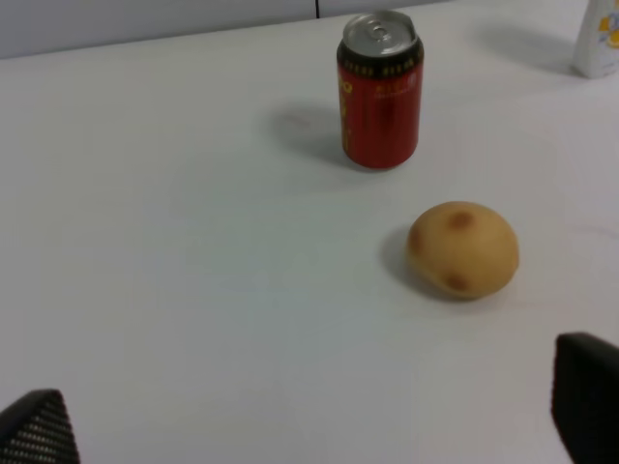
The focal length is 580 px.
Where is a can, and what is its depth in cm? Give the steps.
Position in the image: (380, 92)
Edges: (338, 89), (421, 89)
Size in the image = 421 - 338 = 83 px
Real size: about 6.2 cm
Depth = focal length * real size / size in the image = 580 * 6.2 / 83 = 43.3 cm
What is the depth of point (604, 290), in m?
0.411
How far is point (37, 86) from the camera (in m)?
0.582
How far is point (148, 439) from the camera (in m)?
0.355
